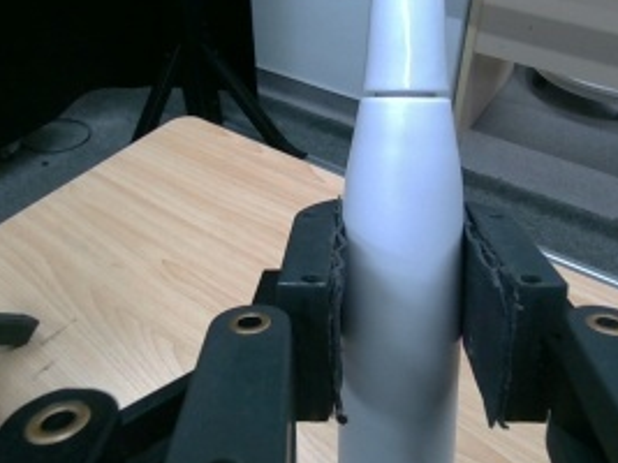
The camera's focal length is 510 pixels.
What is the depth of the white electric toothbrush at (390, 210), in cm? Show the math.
Real size ≈ 2.2 cm
Endpoints: (343, 210), (461, 211)
Size in pixels = √((461 - 343)² + (211 - 210)²) = 118 px
Distance = focal length · real size / size in pixels = 510 · 2.2 / 118 = 9.5 cm
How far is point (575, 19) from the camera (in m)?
1.20
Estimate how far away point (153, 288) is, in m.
0.41
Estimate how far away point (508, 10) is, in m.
1.27
